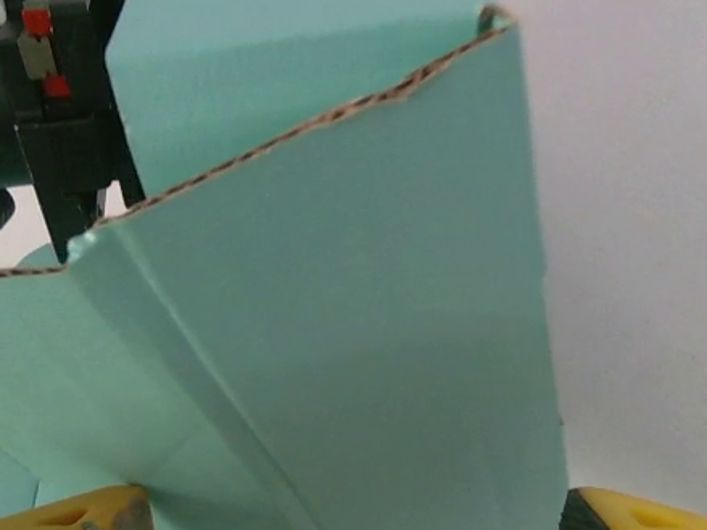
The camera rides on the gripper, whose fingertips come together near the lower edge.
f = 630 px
How far does the teal-green corrugated-card paper box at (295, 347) sit to either side of the jaws, in centimeters?

left by 0.8

For the hand to aim right at the teal-green corrugated-card paper box, up or down according to its camera?

up

